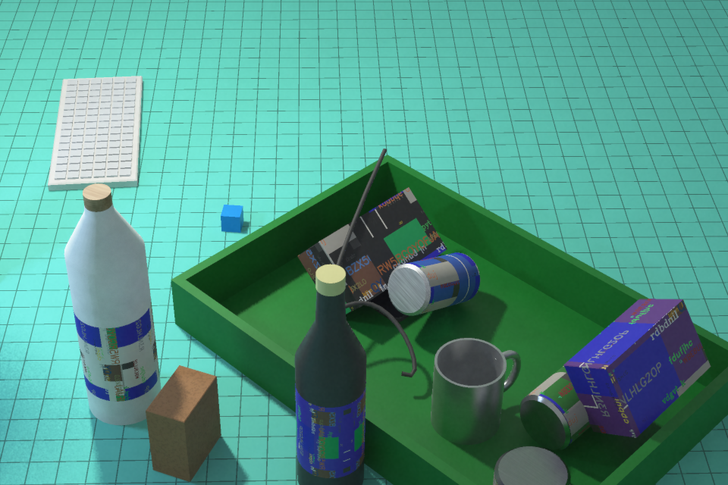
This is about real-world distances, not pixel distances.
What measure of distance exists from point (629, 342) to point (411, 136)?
685 mm

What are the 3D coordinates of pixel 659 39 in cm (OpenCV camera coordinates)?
(52.5, -36.1, 229.0)

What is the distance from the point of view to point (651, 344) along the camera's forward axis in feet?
4.772

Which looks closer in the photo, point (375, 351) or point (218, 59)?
point (375, 351)

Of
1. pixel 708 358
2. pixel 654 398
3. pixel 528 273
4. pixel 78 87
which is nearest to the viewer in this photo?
pixel 654 398

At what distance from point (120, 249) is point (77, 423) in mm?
263

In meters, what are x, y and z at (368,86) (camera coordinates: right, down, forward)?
(0.008, -0.261, 2.150)

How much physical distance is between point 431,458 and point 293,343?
315 mm

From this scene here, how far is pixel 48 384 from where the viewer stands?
158.4 cm

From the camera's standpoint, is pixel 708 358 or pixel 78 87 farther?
pixel 78 87

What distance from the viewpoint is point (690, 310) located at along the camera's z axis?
171.2 centimetres

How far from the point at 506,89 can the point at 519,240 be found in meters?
0.501

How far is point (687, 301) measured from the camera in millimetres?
1726

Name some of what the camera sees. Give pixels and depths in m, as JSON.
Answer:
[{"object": "block", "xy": [232, 218], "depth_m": 1.816}]

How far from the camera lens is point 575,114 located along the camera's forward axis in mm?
2091

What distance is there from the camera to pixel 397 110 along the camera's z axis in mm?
2092

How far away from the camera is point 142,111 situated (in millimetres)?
2076

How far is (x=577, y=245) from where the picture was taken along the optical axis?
181.8 cm
